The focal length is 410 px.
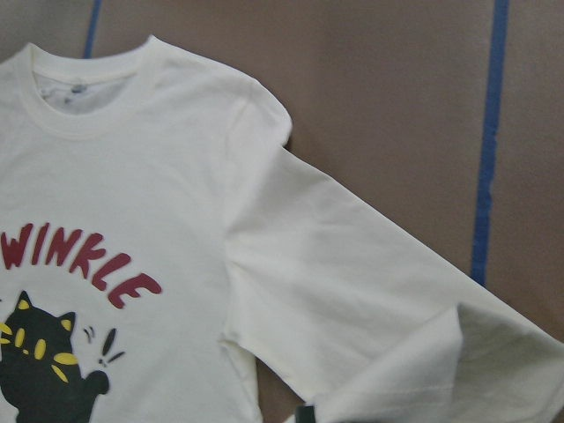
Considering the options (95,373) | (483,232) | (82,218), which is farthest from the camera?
(82,218)

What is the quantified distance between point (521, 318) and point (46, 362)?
1.353 ft

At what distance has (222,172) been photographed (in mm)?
368

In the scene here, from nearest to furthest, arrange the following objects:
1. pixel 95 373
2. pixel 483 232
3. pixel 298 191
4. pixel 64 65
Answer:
pixel 483 232 < pixel 298 191 < pixel 95 373 < pixel 64 65

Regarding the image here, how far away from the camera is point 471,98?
30.9cm

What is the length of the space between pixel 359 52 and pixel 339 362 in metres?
0.252

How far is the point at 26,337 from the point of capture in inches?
15.87

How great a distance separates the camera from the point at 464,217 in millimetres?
298

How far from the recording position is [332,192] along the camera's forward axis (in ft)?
1.093

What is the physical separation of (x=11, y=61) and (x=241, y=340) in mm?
428

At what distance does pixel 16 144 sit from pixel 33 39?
5.00 inches

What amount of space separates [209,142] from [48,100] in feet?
0.701

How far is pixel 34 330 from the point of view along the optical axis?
401mm

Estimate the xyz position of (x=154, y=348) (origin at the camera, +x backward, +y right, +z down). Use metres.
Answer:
(-0.355, -0.112, 0.121)

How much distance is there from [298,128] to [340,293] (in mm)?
143

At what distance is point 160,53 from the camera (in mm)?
410

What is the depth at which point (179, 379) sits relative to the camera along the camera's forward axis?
0.345 meters

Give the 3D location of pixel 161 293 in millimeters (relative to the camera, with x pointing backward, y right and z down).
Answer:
(-361, -108, 73)

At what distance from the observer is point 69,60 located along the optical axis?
0.449 meters

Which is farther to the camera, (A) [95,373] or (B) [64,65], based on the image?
(B) [64,65]

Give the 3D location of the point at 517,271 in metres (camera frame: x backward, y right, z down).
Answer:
(-0.282, 0.163, 0.043)

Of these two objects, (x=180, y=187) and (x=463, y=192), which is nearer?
(x=463, y=192)

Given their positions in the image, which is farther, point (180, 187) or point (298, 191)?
point (180, 187)
